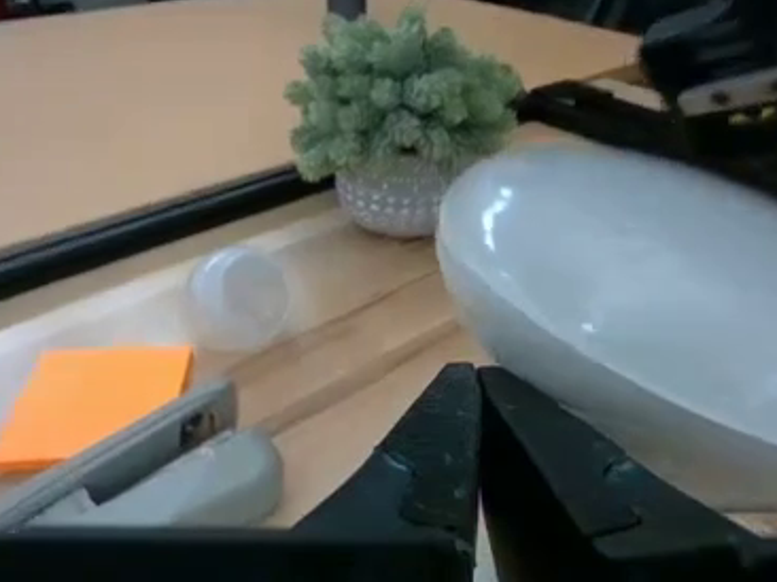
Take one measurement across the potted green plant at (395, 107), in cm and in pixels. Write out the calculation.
Physical size ≈ 12.2 cm
Edge pixels: (336, 187), (452, 33)
Size in pixels = √((452 - 336)² + (187 - 33)²) = 193 px
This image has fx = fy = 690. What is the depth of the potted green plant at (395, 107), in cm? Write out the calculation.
Depth = focal length × physical size / size in pixels = 690 × 12.2 / 193 = 43.6 cm
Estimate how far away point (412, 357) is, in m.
0.368
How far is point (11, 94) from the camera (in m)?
0.745
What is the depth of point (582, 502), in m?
0.063
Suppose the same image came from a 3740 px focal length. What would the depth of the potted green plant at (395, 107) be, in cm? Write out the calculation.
Depth = focal length × physical size / size in pixels = 3740 × 12.2 / 193 = 236.4 cm
